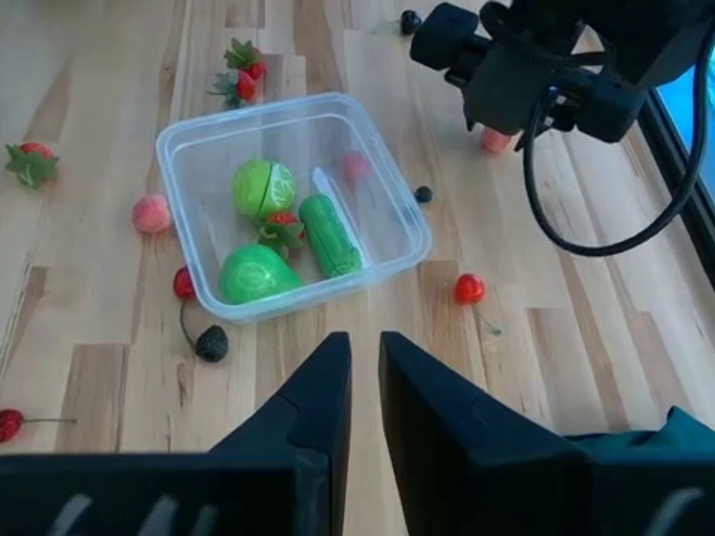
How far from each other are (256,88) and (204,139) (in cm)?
13.7

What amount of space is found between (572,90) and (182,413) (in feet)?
1.241

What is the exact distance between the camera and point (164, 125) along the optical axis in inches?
17.19

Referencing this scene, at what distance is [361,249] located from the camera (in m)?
0.414

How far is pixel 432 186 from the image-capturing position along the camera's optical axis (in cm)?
45.8

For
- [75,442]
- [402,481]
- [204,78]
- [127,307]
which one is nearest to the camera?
[402,481]

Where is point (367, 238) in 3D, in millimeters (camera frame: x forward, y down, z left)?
(420, -25, -7)

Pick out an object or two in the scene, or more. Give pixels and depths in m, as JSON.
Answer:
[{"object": "green cucumber-like stick", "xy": [328, 235], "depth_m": 0.385}, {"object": "small strawberry", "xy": [280, 228], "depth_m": 0.390}, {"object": "red cherry", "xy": [469, 288], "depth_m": 0.399}, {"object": "pink ball", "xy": [151, 213], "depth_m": 0.381}]

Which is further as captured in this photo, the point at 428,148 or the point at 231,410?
the point at 428,148

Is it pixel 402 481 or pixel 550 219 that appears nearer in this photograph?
pixel 402 481

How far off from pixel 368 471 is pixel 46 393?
23.1 cm

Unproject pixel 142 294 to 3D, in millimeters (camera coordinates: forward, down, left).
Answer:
(363, 20, 167)

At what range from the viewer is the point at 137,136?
0.427 metres

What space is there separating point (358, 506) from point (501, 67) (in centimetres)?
32.9

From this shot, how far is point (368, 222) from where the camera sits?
428mm

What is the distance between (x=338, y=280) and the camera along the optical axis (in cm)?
33.4

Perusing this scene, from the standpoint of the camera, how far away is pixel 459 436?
63 millimetres

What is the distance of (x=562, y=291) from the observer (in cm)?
43.1
